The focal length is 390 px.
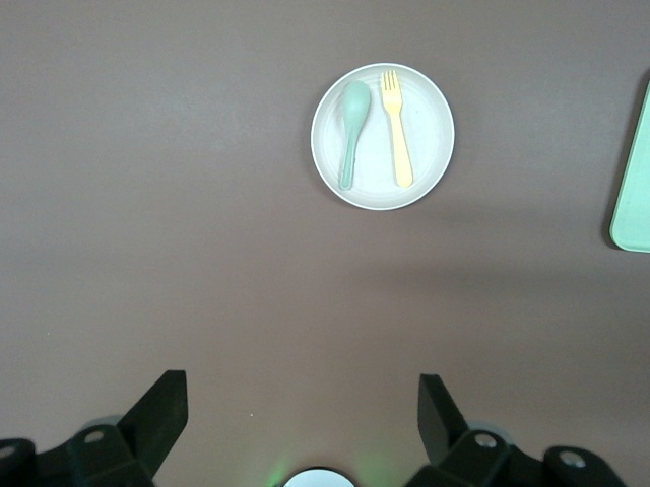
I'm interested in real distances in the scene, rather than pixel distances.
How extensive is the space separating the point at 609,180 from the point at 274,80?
50.9 cm

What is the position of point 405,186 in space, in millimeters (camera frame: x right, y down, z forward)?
(114, -91, 578)

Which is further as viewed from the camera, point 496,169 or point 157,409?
point 496,169

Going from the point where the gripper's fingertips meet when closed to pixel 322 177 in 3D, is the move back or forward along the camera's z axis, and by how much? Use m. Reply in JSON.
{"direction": "forward", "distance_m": 0.405}

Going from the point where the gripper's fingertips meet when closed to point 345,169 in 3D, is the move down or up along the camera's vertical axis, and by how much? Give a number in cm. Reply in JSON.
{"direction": "up", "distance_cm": 17.6}

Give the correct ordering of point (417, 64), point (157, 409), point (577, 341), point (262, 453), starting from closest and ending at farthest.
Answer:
point (157, 409)
point (417, 64)
point (577, 341)
point (262, 453)

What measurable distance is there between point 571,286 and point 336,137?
430mm

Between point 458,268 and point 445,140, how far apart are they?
0.195m

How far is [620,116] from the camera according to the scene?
553 mm

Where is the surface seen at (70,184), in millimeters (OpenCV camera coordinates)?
(-397, -98, 601)

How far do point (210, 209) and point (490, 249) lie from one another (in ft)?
1.419

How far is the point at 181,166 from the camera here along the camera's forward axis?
590mm

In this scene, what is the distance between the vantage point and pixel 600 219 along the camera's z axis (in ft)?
1.920

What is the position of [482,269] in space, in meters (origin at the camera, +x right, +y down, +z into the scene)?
(0.240, 0.033, 0.609)

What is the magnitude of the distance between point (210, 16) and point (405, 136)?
0.320 m

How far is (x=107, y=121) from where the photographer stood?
0.578 metres

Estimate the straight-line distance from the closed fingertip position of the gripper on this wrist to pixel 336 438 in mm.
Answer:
587

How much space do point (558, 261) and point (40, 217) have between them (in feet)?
2.660

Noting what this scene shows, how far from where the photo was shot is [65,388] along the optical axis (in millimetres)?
682

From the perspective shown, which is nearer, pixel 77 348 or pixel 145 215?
pixel 145 215

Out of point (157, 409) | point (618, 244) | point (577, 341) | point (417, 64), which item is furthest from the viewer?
point (577, 341)

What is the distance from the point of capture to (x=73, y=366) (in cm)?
67.1

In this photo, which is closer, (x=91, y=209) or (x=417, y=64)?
(x=417, y=64)

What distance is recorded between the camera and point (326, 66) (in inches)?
21.78

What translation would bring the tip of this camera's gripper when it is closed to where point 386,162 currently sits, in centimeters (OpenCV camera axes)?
(9.6, -18.7, 41.3)

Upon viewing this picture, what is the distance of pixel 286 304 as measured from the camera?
633mm

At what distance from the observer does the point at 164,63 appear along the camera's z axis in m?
0.558
